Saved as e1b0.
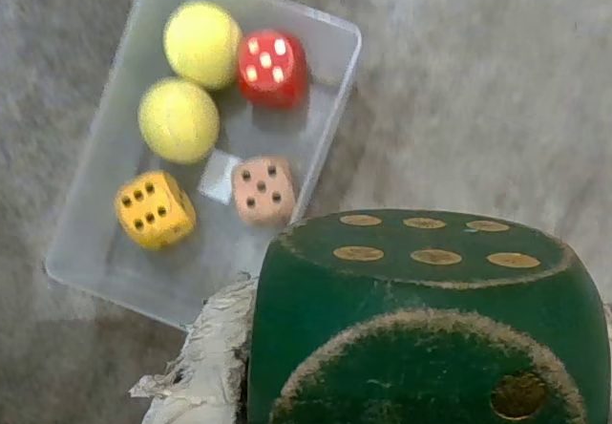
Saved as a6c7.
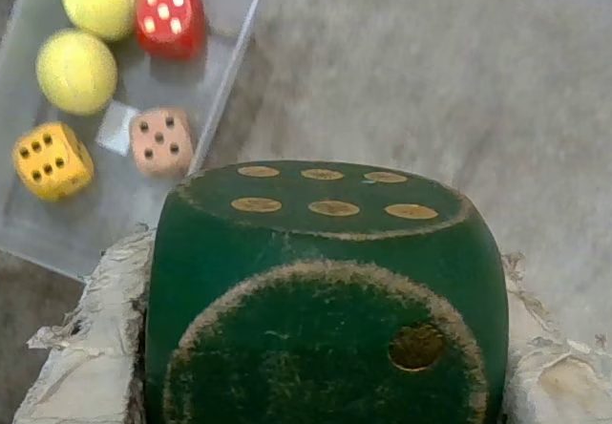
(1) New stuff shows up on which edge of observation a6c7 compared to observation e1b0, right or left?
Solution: right
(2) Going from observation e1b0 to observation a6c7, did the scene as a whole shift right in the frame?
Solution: no
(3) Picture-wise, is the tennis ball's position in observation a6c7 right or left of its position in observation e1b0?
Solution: left
